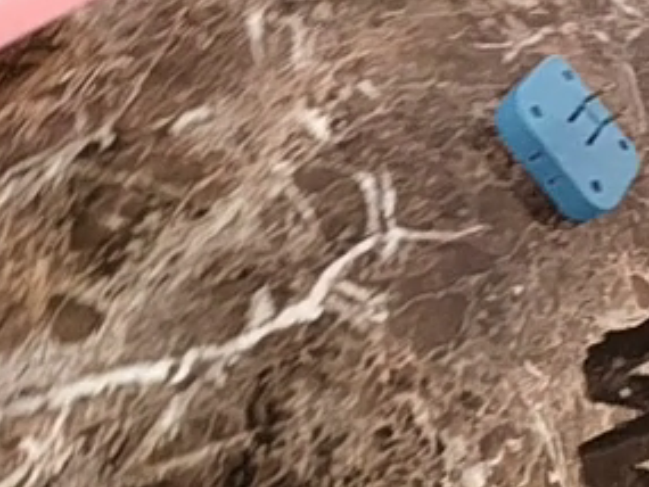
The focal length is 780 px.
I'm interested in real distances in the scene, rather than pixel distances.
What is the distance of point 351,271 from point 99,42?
4.57 inches

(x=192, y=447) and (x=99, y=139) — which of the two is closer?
(x=192, y=447)

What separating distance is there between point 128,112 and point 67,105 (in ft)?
0.067

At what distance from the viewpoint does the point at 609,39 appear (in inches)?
15.49

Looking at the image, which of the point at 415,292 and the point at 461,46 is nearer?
the point at 415,292

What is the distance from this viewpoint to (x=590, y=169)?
321 mm

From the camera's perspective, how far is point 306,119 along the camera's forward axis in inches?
11.02

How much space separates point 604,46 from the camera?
38.9cm

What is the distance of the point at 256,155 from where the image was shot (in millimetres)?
265

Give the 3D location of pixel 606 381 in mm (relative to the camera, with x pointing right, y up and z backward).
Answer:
(88, -40, -230)

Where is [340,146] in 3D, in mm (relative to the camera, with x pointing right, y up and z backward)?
(6, 35, -282)

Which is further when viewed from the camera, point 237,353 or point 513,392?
point 513,392

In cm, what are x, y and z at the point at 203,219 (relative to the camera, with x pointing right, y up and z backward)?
(-3.8, 0.8, -24.7)

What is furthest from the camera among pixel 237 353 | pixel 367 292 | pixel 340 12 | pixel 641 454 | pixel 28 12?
pixel 340 12

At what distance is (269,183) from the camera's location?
0.864ft

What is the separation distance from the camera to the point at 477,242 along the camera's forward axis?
0.298m

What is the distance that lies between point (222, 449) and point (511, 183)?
0.547ft

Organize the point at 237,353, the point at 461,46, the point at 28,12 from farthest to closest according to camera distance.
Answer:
the point at 461,46, the point at 237,353, the point at 28,12

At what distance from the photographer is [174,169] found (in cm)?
24.9

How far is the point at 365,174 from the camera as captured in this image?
11.16 inches

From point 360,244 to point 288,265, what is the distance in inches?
1.18

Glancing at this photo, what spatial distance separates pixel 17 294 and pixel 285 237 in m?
0.090

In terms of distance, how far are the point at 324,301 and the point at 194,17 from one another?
113 millimetres
